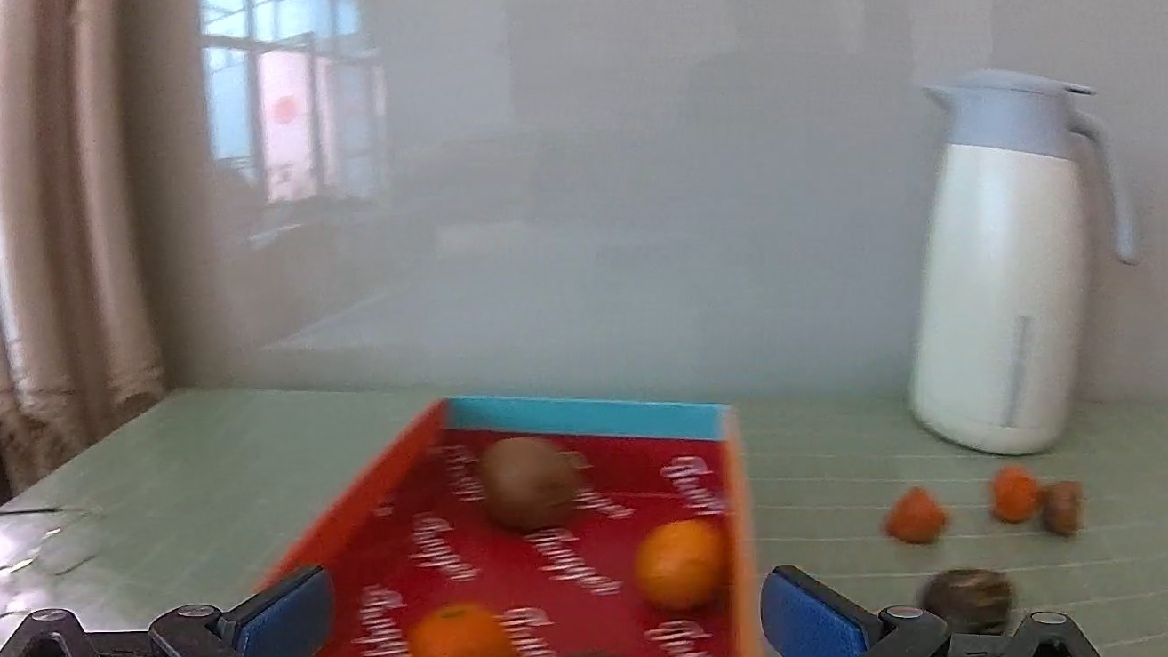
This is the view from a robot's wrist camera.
Which of the orange seen at x=681, y=561 and the kiwi seen at x=528, y=477 is at the greater distance from the camera? Reply in plain English.
Between the orange seen at x=681, y=561 and the kiwi seen at x=528, y=477, the one lying at greater depth is the kiwi.
How broad is the kiwi seen at x=528, y=477? Reply in plain English.
The kiwi seen at x=528, y=477 measures 5.0 centimetres across.
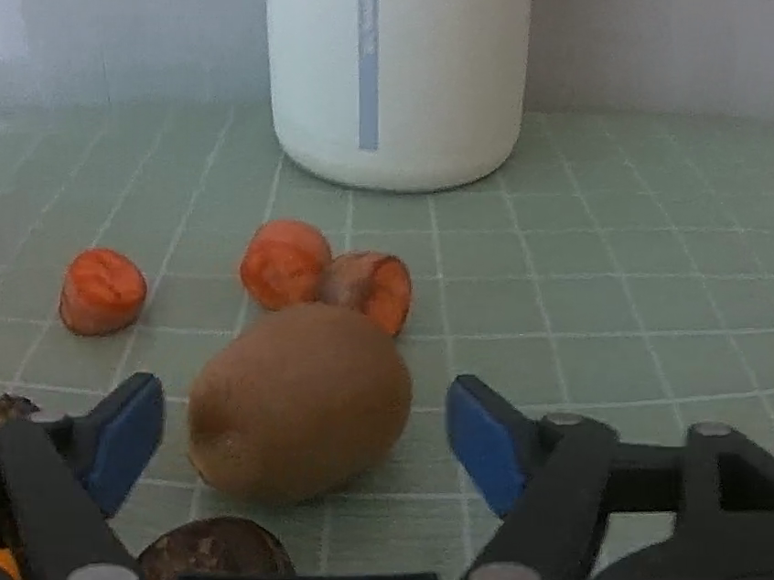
How broad is the yellowish-brown fruit seen at x=304, y=399? Reply in plain English.
The yellowish-brown fruit seen at x=304, y=399 measures 5.8 centimetres across.
